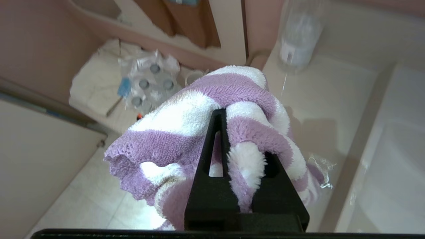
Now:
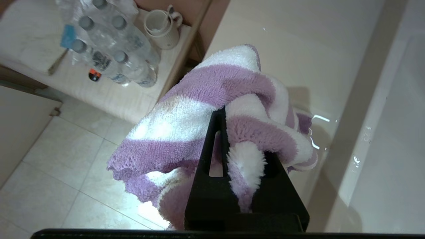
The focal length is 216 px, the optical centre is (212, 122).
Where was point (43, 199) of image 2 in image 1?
[81, 221]
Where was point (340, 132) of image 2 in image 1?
[337, 190]
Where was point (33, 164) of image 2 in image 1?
[77, 188]
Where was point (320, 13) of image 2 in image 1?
[323, 95]
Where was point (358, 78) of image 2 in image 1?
[351, 147]
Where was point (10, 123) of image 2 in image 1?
[67, 152]
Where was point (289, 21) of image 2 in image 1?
[299, 100]
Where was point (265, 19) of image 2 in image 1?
[281, 97]
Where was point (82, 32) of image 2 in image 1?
[138, 88]
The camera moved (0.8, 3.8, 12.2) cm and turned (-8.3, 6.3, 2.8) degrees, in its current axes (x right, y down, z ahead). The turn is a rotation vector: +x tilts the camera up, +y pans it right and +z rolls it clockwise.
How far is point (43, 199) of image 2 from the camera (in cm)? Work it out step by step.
Same point in image 1: (81, 221)
Lens distortion: small
Corrected for the turn = (81, 221) rotated by (8.3, -6.3, -2.8) degrees = (60, 198)
Shift in x = 60 - 43 = 17 px
Pixels from centre = 60 - 212 = -152 px
Depth = (focal length * move right - pixels from centre * move ahead) / shift = (216 * 0.8 - (-152) * 12.2) / 17 = (172.8 - (-1854.4)) / 17 = 2027.2 / 17 = 119.2 cm
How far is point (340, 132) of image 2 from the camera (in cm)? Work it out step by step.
Same point in image 1: (337, 190)
Lens distortion: small
Corrected for the turn = (337, 190) rotated by (8.3, -6.3, -2.8) degrees = (306, 149)
Shift in x = 306 - 340 = -34 px
Pixels from centre = 306 - 212 = 94 px
Depth = (focal length * move right - pixels from centre * move ahead) / shift = (216 * 0.8 - 94 * 12.2) / (-34) = (172.8 - 1146.8) / (-34) = -974 / (-34) = 28.6 cm
